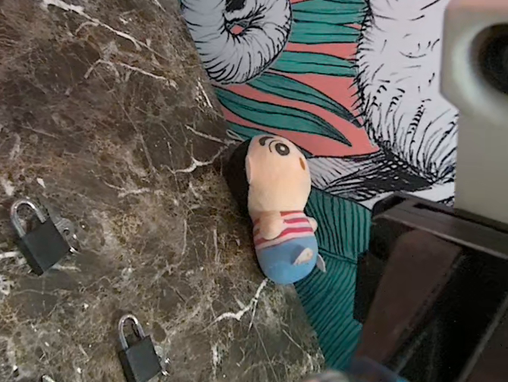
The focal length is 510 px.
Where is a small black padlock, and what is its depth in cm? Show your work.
Pixel: (41, 241)
Endpoints: (13, 204), (55, 264)
Size in pixels = √((55 - 13)² + (264 - 204)²) = 73 px
Real size ≈ 5.2 cm
Depth = focal length × real size / size in pixels = 510 × 5.2 / 73 = 36.3 cm
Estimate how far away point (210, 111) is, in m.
0.704
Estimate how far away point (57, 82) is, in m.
0.464
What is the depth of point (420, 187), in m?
0.696
